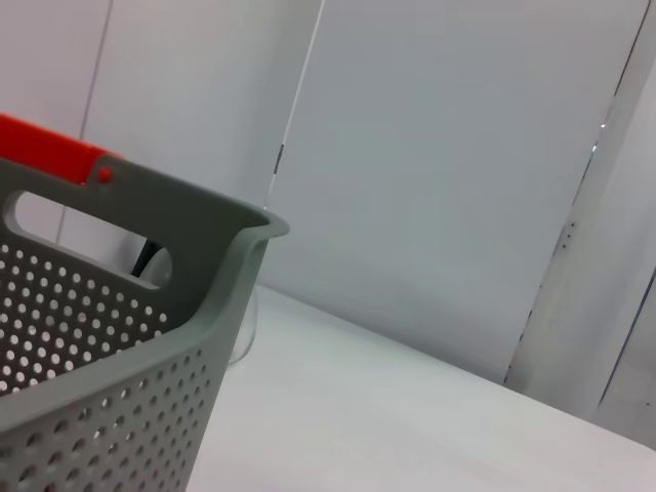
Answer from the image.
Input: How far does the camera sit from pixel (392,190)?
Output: 32.8 inches
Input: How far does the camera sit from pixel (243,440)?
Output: 18.5 inches
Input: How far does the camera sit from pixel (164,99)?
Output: 24.0 inches
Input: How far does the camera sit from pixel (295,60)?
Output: 33.4 inches
